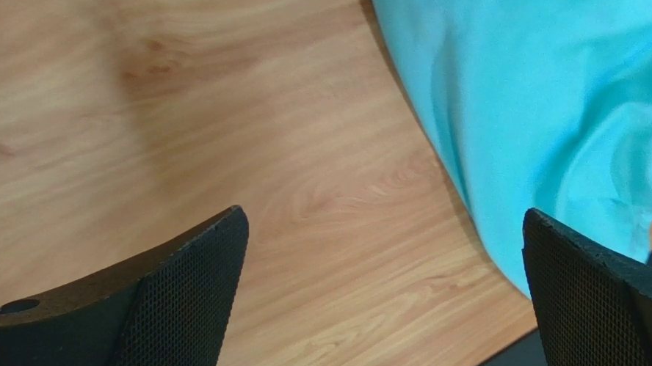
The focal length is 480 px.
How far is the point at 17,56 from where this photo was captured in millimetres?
216

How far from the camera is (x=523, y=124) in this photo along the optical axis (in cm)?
29.2

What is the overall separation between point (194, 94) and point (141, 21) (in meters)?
0.04

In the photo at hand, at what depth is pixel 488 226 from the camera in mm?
308

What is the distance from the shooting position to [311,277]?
0.29m

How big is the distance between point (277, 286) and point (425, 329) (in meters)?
0.11

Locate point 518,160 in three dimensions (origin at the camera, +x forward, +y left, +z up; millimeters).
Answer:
(301, -126, 14)

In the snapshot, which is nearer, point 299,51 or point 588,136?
point 299,51

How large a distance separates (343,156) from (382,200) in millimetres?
39

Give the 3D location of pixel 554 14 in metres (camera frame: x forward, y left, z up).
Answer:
(0.266, -0.137, 0.101)

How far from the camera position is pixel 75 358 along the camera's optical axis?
7.3 cm

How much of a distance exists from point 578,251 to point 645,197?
281 millimetres

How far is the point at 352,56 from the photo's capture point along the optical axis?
0.853ft

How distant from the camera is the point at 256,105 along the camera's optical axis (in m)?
0.25

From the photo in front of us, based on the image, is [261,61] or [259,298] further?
[259,298]

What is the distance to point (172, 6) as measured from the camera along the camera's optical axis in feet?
0.75

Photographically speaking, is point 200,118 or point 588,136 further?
point 588,136
